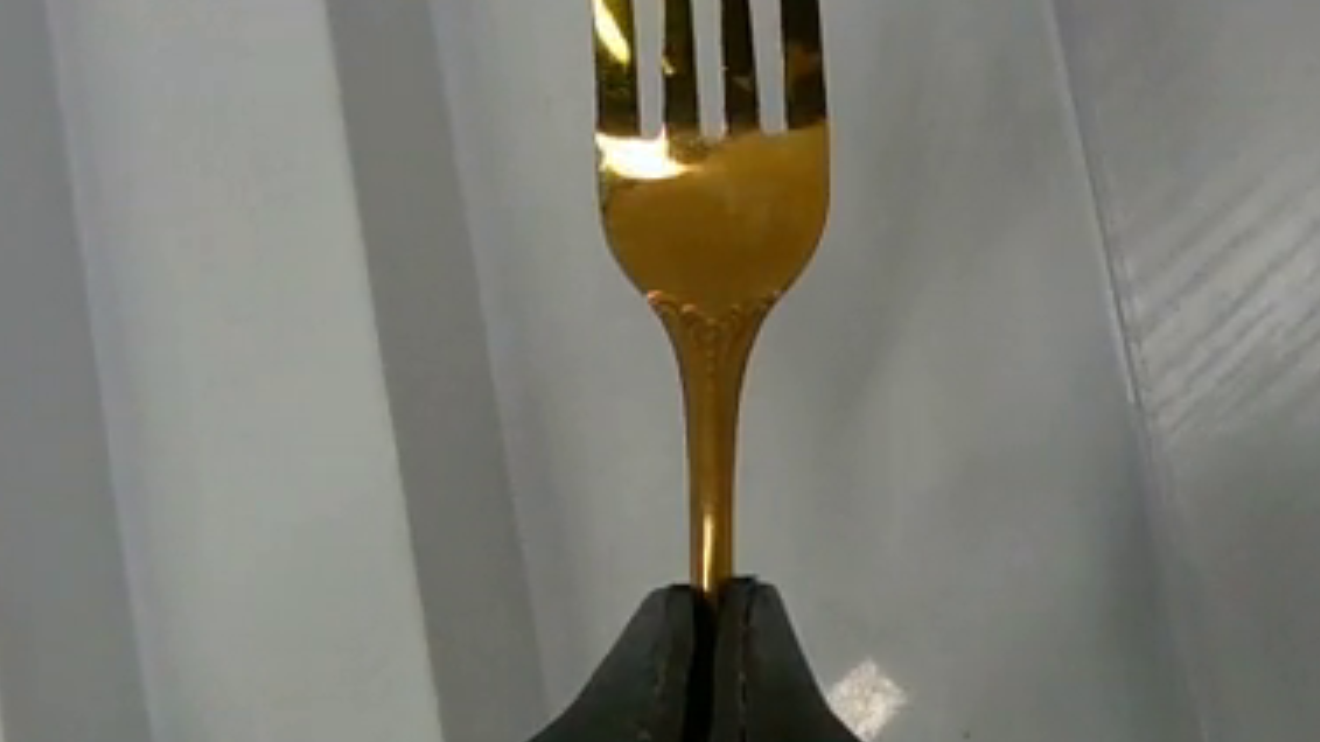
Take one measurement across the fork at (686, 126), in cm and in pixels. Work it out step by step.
Actual size ~ 2.5 cm
Edges: (595, 132), (826, 118)
Size in the image = sqrt((826 - 595)**2 + (132 - 118)**2) = 231 px
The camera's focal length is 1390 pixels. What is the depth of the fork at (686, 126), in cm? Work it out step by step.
Distance from the camera = focal length * actual size / size in the image = 1390 * 2.5 / 231 = 15.0 cm
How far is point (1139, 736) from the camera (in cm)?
19.4
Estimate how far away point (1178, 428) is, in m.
0.194
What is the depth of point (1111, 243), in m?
0.199
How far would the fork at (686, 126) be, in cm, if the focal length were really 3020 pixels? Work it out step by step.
Distance from the camera = focal length * actual size / size in the image = 3020 * 2.5 / 231 = 32.7 cm
